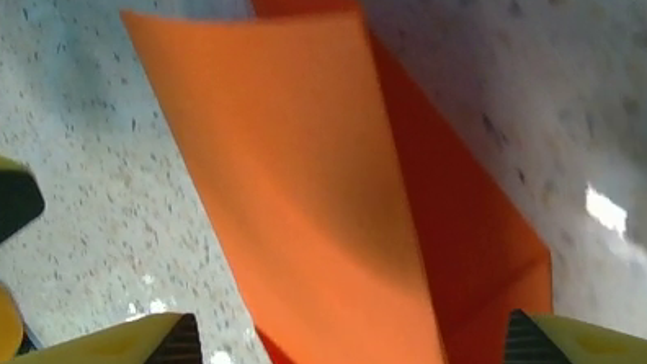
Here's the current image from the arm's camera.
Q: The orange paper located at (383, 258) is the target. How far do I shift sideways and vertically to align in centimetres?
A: right: 0.5 cm and up: 0.5 cm
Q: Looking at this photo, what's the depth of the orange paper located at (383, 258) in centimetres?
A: approximately 10.2 cm
